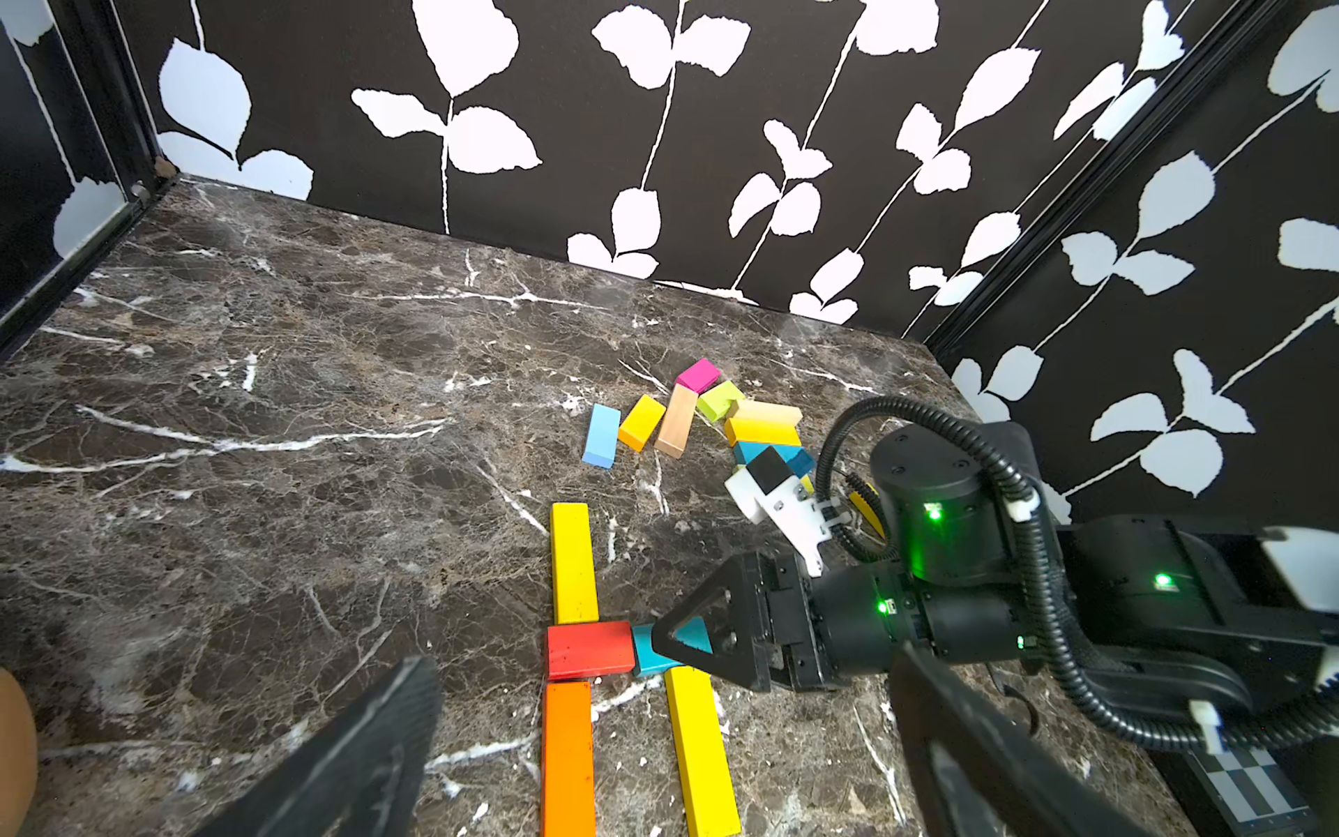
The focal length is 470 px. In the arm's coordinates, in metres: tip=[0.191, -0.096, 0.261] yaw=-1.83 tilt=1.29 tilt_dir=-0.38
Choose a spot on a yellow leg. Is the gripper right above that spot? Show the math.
Yellow leg: at (697, 748)
Spot straight below the gripper: (496, 829)
Error right in the picture ≈ 0.119 m
Error up in the picture ≈ 0.041 m
Picture right, in the arm's axes = (cos(yaw), sin(yaw)) = (cos(-1.83), sin(-1.83)) = (-0.256, -0.967)
Picture up, in the arm's axes = (-sin(yaw), cos(yaw)) = (0.967, -0.256)
Move = error right * picture right + error up * picture up = 0.119 * (-0.256, -0.967) + 0.041 * (0.967, -0.256) = (0.009, -0.126) m
New position = tip + move = (0.191, -0.096) + (0.009, -0.126) = (0.200, -0.222) m
Distance to move = sqrt(0.009^2 + (-0.126)^2) = 0.126 m
Lined up (within 0.02 m)? 0.126 >= 0.02, so no
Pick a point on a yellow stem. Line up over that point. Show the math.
Yellow stem: at (574, 561)
Spot straight below the gripper: (496, 829)
Error right in the picture ≈ 0.021 m
Error up in the picture ≈ 0.147 m
Picture right, in the arm's axes = (cos(yaw), sin(yaw)) = (cos(-1.83), sin(-1.83)) = (-0.256, -0.967)
Picture up, in the arm's axes = (-sin(yaw), cos(yaw)) = (0.967, -0.256)
Move = error right * picture right + error up * picture up = 0.021 * (-0.256, -0.967) + 0.147 * (0.967, -0.256) = (0.137, -0.058) m
New position = tip + move = (0.191, -0.096) + (0.137, -0.058) = (0.328, -0.154) m
Distance to move = sqrt(0.137^2 + (-0.058)^2) = 0.149 m
Lined up before the move (within 0.02 m)? 0.149 >= 0.02, so no
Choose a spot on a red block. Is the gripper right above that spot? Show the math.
Red block: at (591, 651)
Spot straight below the gripper: (496, 829)
Error right in the picture ≈ 0.041 m
Error up in the picture ≈ 0.088 m
Picture right, in the arm's axes = (cos(yaw), sin(yaw)) = (cos(-1.83), sin(-1.83)) = (-0.256, -0.967)
Picture up, in the arm's axes = (-sin(yaw), cos(yaw)) = (0.967, -0.256)
Move = error right * picture right + error up * picture up = 0.041 * (-0.256, -0.967) + 0.088 * (0.967, -0.256) = (0.075, -0.062) m
New position = tip + move = (0.191, -0.096) + (0.075, -0.062) = (0.266, -0.158) m
Distance to move = sqrt(0.075^2 + (-0.062)^2) = 0.097 m
Lined up (within 0.02 m)? 0.097 >= 0.02, so no
